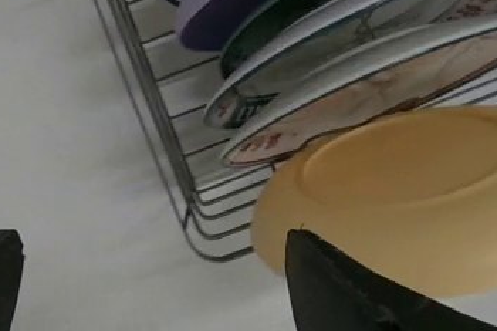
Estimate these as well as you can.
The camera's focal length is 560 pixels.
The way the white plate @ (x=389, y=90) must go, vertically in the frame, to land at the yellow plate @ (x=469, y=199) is down.
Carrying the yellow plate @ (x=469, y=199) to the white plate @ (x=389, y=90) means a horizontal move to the left in the frame.
